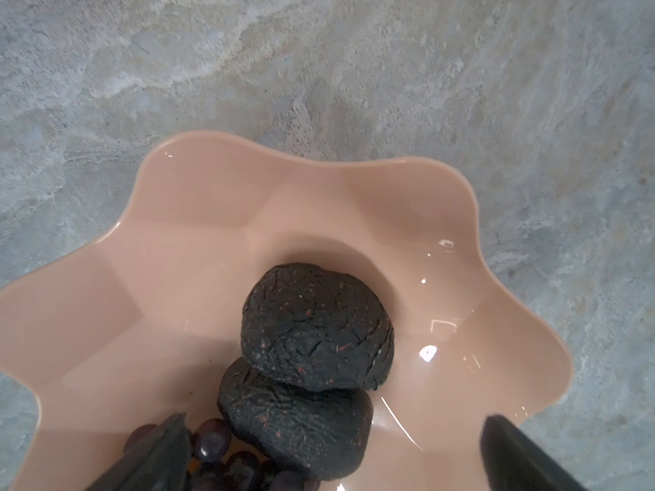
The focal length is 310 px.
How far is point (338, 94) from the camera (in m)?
0.17
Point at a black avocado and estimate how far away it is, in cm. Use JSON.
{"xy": [317, 330], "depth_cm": 13.5}
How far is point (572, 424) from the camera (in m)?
0.23
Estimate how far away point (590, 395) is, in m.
0.23
